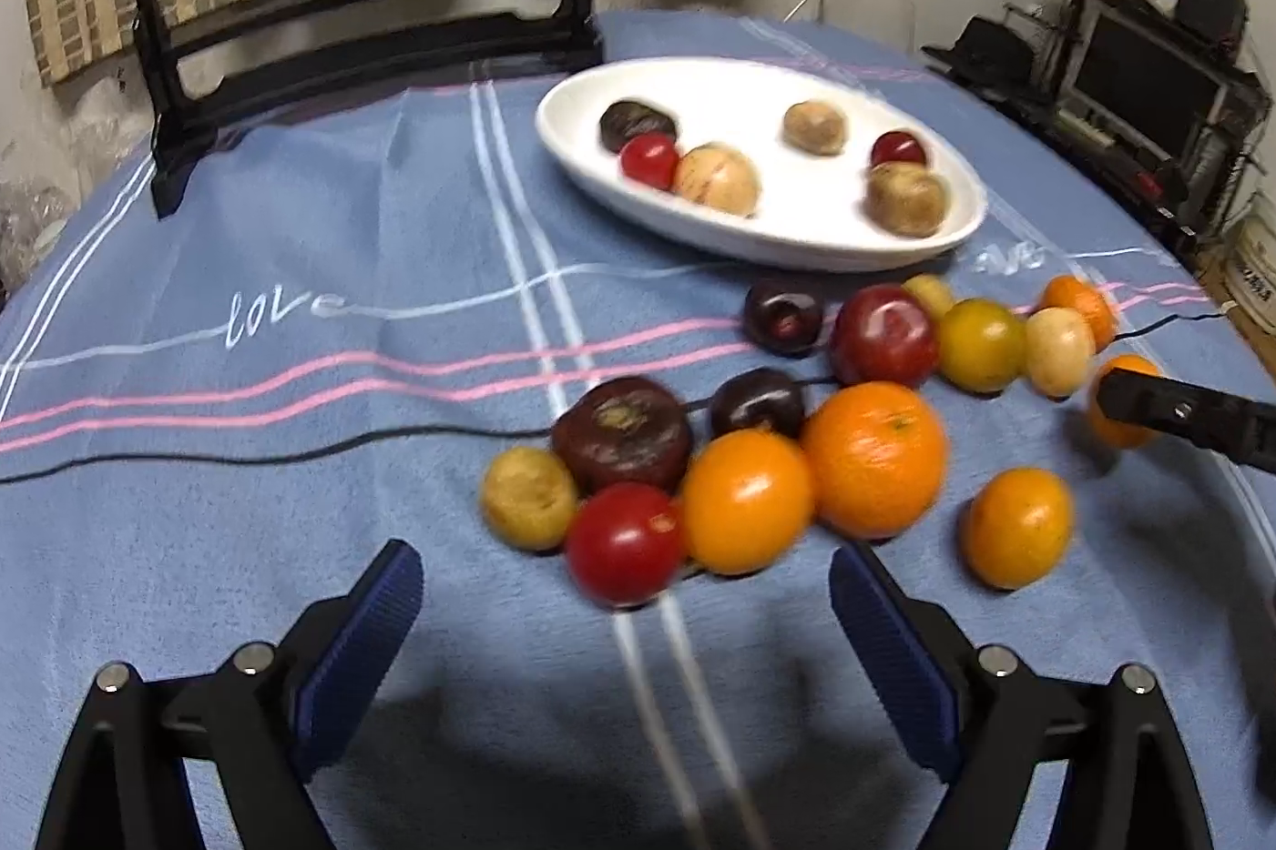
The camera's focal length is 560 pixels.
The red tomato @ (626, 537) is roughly 2.8cm across.
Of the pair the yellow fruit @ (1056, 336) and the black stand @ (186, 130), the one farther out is the black stand.
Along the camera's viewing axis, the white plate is 29.2cm out.
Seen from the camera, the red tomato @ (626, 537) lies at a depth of 12.6cm.
